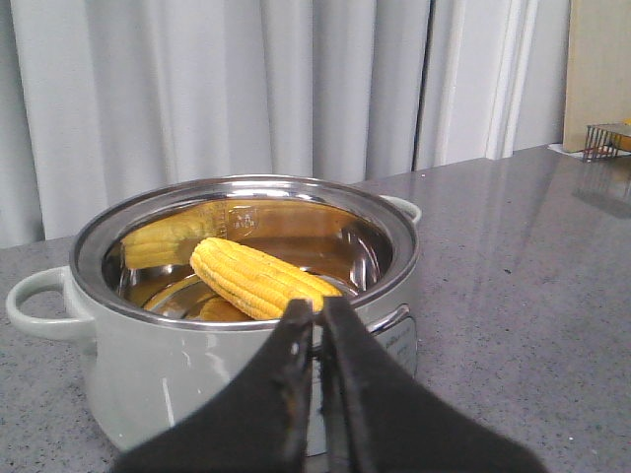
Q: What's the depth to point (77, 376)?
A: It's roughly 406 millimeters from the lens.
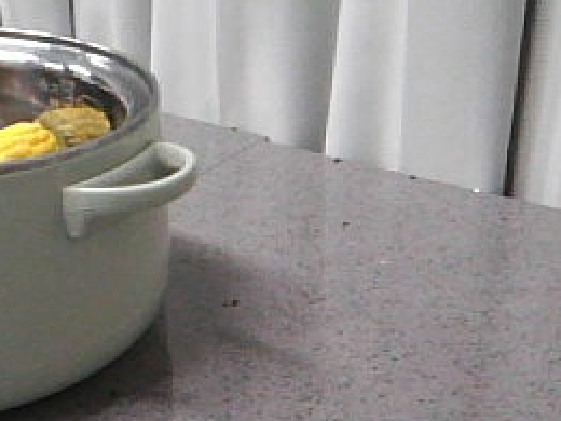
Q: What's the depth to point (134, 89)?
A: It's roughly 561 millimeters from the lens.
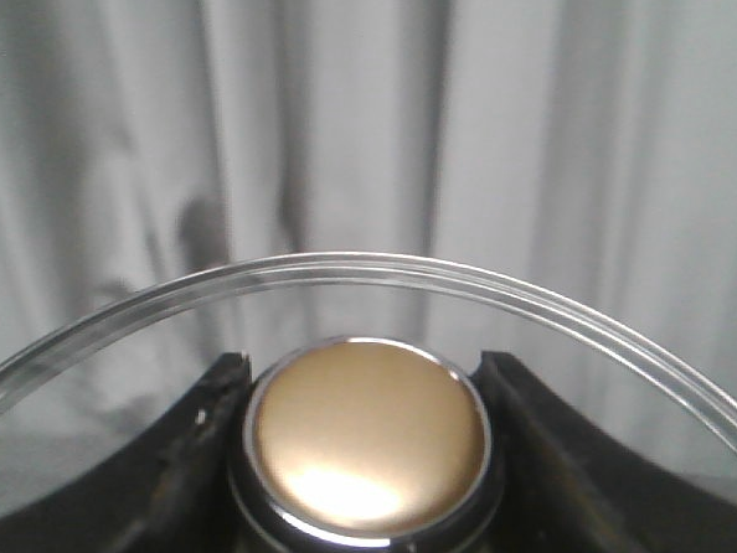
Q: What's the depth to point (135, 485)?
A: It's roughly 70 millimeters from the lens.
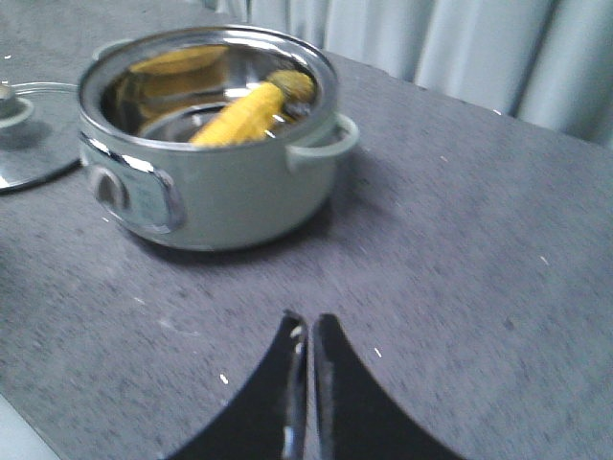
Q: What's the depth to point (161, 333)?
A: It's roughly 389 millimeters from the lens.
